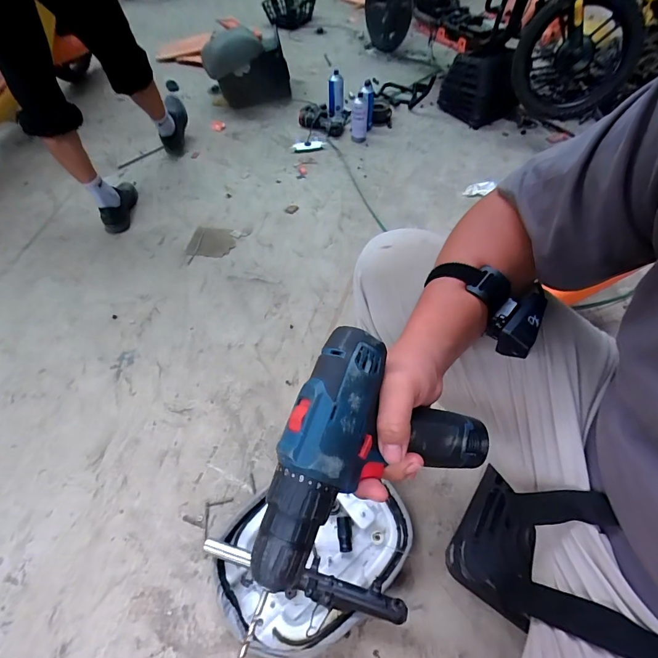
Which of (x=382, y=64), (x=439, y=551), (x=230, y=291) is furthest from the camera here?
(x=382, y=64)

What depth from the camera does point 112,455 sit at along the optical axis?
81.6 centimetres

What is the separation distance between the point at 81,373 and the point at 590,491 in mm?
1044

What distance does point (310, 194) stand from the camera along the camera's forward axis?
1258 millimetres

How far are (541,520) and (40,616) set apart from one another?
2.759 ft

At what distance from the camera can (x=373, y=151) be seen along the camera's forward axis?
137.3 cm

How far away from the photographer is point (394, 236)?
1.589 feet

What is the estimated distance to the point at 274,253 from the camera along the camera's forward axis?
1138mm

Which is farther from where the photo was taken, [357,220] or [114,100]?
[114,100]

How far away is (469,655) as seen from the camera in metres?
0.616

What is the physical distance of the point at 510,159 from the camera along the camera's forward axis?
4.706 feet

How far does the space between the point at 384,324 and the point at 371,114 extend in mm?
1197

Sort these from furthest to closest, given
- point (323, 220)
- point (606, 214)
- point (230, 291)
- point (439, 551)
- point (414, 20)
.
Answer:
1. point (414, 20)
2. point (323, 220)
3. point (230, 291)
4. point (439, 551)
5. point (606, 214)

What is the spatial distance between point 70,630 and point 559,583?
2.575 ft

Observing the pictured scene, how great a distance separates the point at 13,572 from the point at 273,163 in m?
1.257

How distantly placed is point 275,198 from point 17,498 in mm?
1030

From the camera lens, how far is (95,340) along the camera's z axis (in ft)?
3.210

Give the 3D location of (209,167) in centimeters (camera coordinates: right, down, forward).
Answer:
(-40.7, -54.8, 125.2)

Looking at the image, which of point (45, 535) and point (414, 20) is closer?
point (45, 535)

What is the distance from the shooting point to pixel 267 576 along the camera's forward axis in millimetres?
229

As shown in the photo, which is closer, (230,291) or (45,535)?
(45,535)

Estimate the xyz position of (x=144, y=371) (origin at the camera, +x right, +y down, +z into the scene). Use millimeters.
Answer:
(-467, 107, 933)

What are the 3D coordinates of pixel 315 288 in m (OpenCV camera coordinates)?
(-0.041, -0.121, 1.090)
